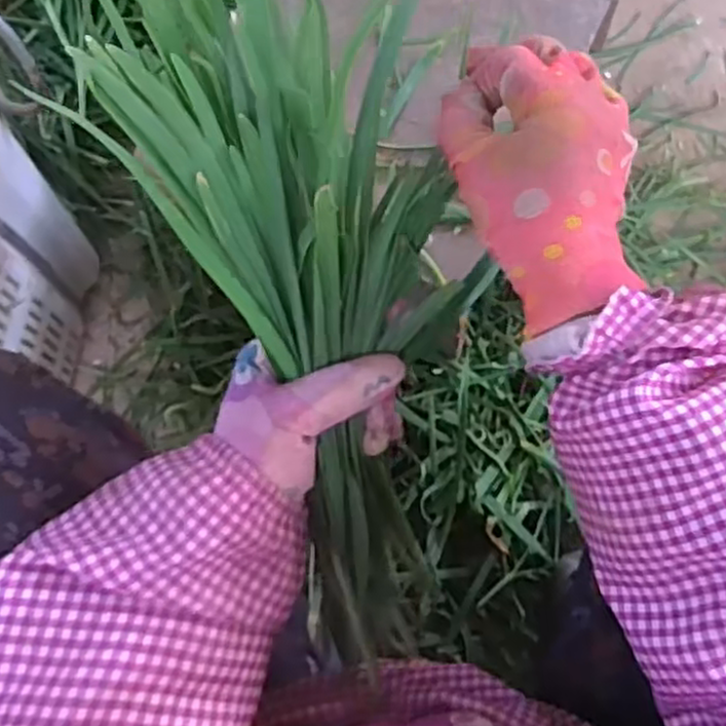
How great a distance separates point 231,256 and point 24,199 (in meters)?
0.37

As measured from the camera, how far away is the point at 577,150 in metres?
0.29

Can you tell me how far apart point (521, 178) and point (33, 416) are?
10.08 inches

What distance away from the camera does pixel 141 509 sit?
1.133 feet

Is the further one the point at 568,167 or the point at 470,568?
the point at 470,568

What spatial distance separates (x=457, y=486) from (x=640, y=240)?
313mm

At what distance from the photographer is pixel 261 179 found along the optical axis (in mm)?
283

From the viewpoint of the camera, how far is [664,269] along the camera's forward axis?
2.394 feet

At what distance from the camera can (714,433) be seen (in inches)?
11.33

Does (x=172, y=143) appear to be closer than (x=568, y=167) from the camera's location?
Yes

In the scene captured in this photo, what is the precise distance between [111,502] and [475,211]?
20.5 cm

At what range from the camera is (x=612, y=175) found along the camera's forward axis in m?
0.31

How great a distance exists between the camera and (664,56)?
0.79 metres

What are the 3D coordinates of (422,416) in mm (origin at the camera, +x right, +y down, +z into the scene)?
(54, 39, 663)

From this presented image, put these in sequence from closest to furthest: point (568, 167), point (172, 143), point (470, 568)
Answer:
point (172, 143) < point (568, 167) < point (470, 568)

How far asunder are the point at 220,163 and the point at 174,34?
68.2cm

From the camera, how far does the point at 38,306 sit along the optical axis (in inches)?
25.02

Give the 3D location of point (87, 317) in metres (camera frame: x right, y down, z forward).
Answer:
(-0.267, -0.053, 0.761)

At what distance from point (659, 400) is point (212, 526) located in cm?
19.0

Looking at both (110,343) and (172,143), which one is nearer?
(172,143)

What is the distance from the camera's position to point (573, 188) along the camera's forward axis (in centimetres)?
29.6

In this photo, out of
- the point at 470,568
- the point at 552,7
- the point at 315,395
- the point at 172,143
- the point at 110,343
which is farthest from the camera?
the point at 110,343

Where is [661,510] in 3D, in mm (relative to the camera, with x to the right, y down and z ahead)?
(120, 56, 306)
